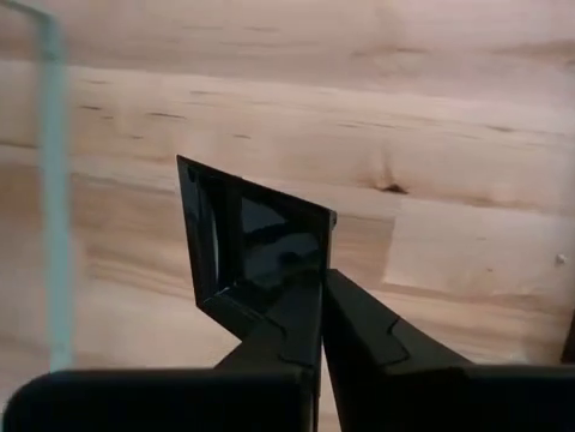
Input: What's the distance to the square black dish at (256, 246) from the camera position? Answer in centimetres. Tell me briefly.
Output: Looks like 12.9 cm.
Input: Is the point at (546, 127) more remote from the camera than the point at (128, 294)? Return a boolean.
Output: false
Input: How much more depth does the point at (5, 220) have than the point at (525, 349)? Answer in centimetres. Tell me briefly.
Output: 4.4 cm.
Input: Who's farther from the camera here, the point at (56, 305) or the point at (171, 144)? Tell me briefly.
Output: The point at (56, 305) is the more distant one.
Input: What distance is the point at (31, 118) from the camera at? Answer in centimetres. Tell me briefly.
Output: It's roughly 21.7 cm from the lens.
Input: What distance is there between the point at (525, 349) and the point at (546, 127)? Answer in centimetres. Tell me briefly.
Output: That's roughly 10.7 cm.
